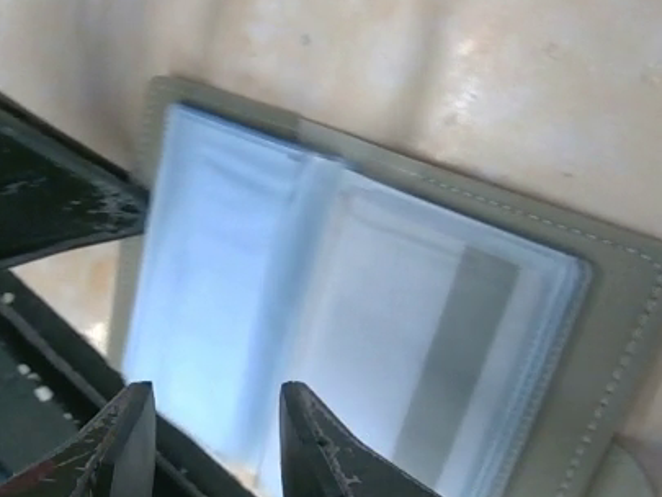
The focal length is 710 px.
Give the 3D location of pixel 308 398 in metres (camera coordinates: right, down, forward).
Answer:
(-0.004, 0.027, 0.127)

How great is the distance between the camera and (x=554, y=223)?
0.513 ft

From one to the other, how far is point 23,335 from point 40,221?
12.6 centimetres

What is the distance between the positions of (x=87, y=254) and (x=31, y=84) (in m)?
0.07

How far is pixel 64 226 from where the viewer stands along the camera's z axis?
215 millimetres

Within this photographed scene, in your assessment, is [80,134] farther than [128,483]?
Yes

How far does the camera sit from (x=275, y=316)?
192mm

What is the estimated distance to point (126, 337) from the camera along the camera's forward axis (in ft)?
0.82

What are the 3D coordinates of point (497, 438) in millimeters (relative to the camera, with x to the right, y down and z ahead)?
(38, 44, 165)

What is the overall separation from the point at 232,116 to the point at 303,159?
0.110 ft

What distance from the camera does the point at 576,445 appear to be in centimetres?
15.5

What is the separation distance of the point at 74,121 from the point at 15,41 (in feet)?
0.18

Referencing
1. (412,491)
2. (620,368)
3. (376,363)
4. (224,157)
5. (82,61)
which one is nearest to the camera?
(412,491)

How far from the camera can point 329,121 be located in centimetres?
19.0

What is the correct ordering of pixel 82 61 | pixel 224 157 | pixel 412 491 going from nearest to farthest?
pixel 412 491 < pixel 224 157 < pixel 82 61

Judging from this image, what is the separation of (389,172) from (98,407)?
0.562 feet

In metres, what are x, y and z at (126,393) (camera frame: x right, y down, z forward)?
(-0.038, 0.027, 0.127)

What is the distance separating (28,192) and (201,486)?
0.12 meters

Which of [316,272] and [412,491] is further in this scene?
[316,272]

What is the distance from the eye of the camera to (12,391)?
31.2cm

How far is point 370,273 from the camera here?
175 mm

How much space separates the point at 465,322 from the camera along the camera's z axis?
163mm

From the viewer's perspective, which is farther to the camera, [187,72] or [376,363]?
[187,72]
